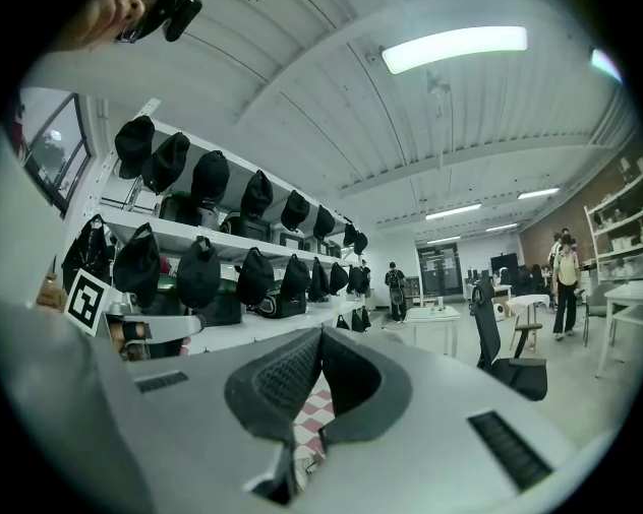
Query: Camera distance of the point at column 260, row 143?
Result: 1.50 metres
Query: nearer the camera? the point at column 302, row 183 or the point at column 415, row 212
Result: the point at column 302, row 183
Query: I need to know which is nearer the camera, the point at column 390, row 149 or the point at column 295, row 179.
Result: the point at column 390, row 149
Query: So how far away from us is the point at column 214, row 133 in this picture?
Result: 1.17 metres
